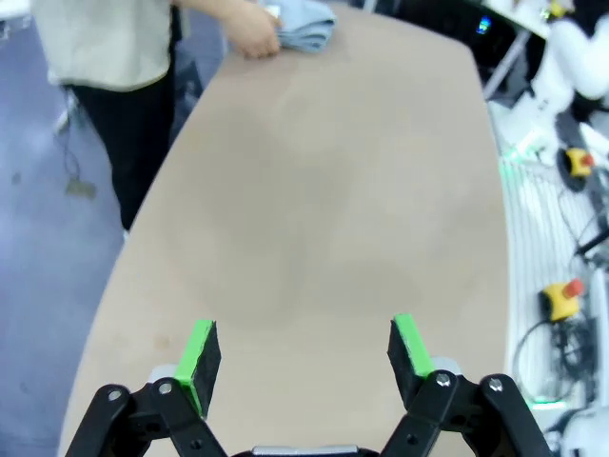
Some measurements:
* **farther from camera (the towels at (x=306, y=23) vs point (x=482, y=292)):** the towels at (x=306, y=23)
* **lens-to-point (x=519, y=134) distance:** 799 mm
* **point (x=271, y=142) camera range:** 557 mm
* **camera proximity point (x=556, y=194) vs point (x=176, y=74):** point (x=556, y=194)
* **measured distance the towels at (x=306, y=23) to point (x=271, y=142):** 354 mm
